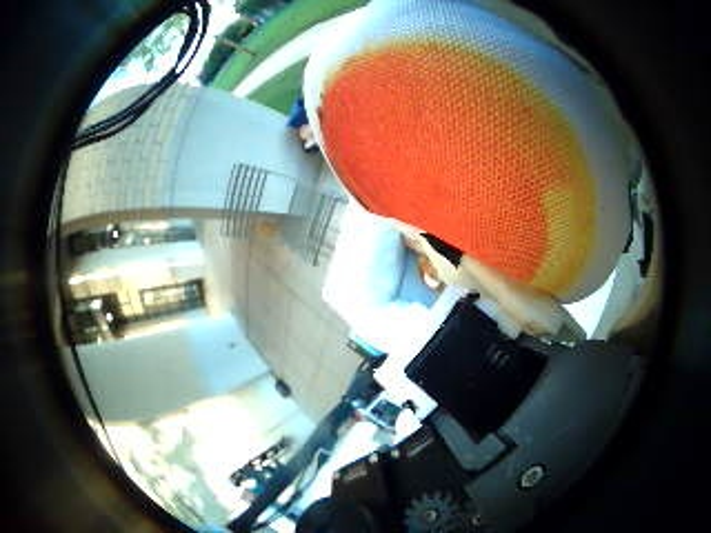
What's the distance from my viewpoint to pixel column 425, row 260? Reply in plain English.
Measured from the camera, pixel column 425, row 260 is 28.6 cm away.
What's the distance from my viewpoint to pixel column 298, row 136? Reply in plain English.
Measured from the camera, pixel column 298, row 136 is 115.8 cm away.
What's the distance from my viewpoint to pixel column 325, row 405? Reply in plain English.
Measured from the camera, pixel column 325, row 405 is 193.2 cm away.
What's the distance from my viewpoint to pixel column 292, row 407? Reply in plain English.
Measured from the camera, pixel column 292, row 407 is 230.0 cm away.
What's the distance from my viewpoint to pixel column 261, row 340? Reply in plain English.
Measured from the camera, pixel column 261, row 340 is 271.3 cm away.
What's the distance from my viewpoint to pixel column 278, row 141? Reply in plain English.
Measured from the camera, pixel column 278, row 141 is 104.7 cm away.
